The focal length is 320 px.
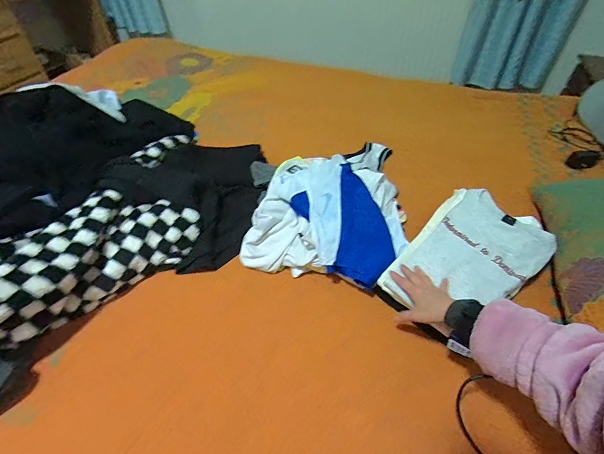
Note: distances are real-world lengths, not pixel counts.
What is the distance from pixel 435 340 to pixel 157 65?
4.678 ft

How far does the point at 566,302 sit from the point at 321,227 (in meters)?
0.49

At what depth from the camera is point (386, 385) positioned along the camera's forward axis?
55.9 cm

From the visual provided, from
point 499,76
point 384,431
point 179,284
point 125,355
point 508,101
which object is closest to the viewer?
point 384,431

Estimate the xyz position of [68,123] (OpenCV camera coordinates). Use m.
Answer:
(-0.512, -0.224, 0.745)

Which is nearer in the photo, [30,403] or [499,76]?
[30,403]

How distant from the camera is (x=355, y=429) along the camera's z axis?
0.51 m

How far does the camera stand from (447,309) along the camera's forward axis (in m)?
0.51

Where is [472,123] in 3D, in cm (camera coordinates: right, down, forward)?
(67.3, -40.2, 126.1)

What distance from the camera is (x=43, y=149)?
2.303 feet

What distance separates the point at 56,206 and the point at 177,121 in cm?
47.9

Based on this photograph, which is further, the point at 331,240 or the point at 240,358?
the point at 331,240

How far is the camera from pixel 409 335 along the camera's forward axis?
0.62 m

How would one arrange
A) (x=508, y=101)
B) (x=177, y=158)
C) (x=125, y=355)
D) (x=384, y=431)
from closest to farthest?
(x=384, y=431) < (x=125, y=355) < (x=177, y=158) < (x=508, y=101)

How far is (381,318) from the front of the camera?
2.127 ft

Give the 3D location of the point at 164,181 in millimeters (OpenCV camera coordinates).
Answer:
(-312, -101, 760)

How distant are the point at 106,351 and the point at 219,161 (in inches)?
19.97

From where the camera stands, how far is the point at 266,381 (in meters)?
0.58

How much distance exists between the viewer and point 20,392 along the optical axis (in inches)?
21.32

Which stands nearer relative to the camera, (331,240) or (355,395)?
(355,395)

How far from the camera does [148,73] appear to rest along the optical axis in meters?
1.36

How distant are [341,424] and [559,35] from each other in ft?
5.98

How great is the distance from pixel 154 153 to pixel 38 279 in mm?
387
